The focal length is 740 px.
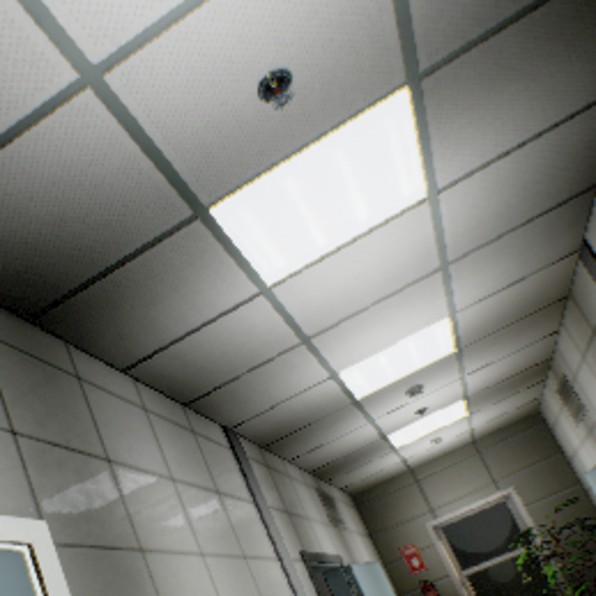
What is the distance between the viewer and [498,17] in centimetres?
328

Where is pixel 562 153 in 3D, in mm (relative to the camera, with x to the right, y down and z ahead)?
(1379, -716, 4541)

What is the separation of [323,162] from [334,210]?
0.44 metres

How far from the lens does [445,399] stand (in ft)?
27.7

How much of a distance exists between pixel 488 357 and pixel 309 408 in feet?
6.73

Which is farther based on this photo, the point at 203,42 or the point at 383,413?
the point at 383,413

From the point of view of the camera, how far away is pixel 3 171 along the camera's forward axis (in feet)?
8.63

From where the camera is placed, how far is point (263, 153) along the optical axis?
129 inches

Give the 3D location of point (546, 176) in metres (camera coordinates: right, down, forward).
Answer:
(1.35, -0.62, 4.70)

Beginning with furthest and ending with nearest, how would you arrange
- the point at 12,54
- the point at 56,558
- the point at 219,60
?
the point at 219,60
the point at 56,558
the point at 12,54

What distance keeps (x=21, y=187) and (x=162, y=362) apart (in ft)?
6.42

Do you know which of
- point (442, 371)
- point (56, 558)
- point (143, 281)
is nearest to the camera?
point (56, 558)

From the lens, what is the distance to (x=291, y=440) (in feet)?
24.0

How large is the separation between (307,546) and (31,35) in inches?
219

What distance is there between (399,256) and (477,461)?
7.51 meters

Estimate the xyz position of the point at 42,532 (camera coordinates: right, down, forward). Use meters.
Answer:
(-0.95, 0.87, 2.52)

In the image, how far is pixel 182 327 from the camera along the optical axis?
4.25 m

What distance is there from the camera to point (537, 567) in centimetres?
1083

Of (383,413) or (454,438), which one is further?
(454,438)

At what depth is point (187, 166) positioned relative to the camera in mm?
3103

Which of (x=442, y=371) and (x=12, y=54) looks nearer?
(x=12, y=54)

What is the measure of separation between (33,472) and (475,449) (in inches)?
379

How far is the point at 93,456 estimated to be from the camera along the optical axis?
11.0ft
